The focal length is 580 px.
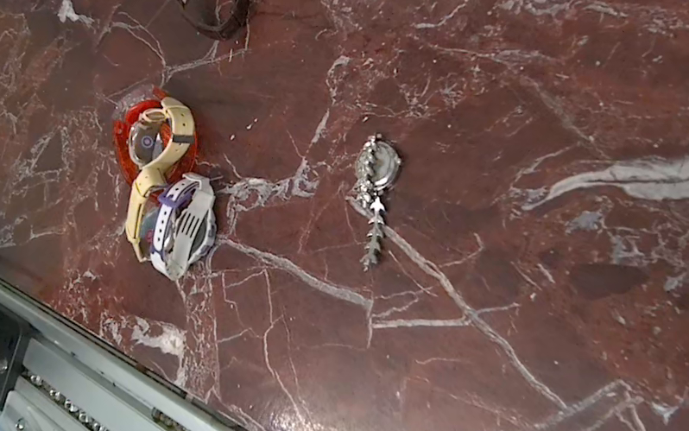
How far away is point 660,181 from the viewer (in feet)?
0.91

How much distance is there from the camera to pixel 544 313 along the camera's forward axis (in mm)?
292

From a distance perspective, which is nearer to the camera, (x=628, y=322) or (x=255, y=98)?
(x=628, y=322)

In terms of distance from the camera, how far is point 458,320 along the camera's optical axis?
31.0 centimetres

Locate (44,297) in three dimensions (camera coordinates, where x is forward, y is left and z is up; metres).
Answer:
(0.472, 0.257, -0.065)

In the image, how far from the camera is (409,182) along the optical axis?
1.093 feet

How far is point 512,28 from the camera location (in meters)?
0.32

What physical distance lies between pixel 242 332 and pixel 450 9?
0.725 ft

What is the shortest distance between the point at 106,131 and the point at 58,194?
2.91 inches

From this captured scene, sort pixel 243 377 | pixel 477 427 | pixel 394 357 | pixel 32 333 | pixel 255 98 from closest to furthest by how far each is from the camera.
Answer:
pixel 477 427, pixel 394 357, pixel 243 377, pixel 255 98, pixel 32 333

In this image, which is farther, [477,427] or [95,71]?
[95,71]

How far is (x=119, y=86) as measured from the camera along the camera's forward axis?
1.556ft

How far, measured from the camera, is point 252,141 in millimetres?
393

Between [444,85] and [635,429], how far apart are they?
0.17 metres

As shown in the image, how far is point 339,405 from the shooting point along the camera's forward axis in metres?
0.33

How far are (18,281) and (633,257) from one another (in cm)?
47.3

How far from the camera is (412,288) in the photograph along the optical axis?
323 millimetres

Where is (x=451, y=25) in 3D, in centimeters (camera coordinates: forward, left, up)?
(33.8, -5.9, 10.2)

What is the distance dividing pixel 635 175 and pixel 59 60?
491mm

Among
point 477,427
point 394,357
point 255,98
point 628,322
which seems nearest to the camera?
point 628,322

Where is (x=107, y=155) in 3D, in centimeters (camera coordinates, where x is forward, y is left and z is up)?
(46.5, 20.1, 4.8)

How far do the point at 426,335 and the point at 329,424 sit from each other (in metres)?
0.07

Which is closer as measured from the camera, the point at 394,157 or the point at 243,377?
the point at 394,157
